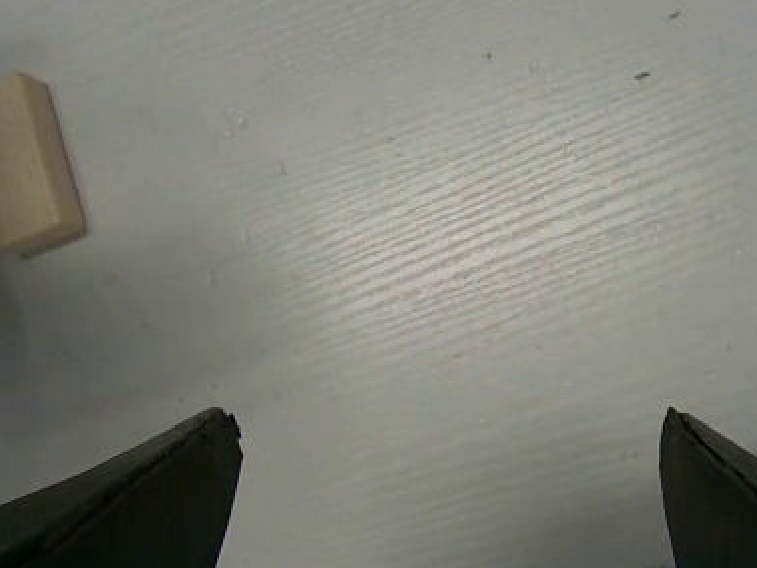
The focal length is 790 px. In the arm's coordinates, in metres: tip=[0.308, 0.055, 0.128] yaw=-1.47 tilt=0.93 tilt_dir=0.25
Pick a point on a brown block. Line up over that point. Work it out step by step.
Brown block: pixel (23, 171)
Spot straight below the gripper: (530, 405)
Gap right in the picture ≈ -0.182 m
Gap up in the picture ≈ 0.083 m
Picture right, in the arm's axes = (cos(yaw), sin(yaw)) = (cos(-1.47), sin(-1.47)) = (0.101, -0.995)
Picture up, in the arm's axes = (-sin(yaw), cos(yaw)) = (0.995, 0.101)
Move = gap right × picture right + gap up × picture up = -0.182 × (0.101, -0.995) + 0.083 × (0.995, 0.101) = (0.064, 0.189) m
New position = tip + move = (0.308, 0.055) + (0.064, 0.189) = (0.372, 0.244) m
Distance to move = √(0.064² + 0.189²) = 0.200 m
Lined up before moving (within 0.02 m)? 0.200 ≥ 0.02, so no
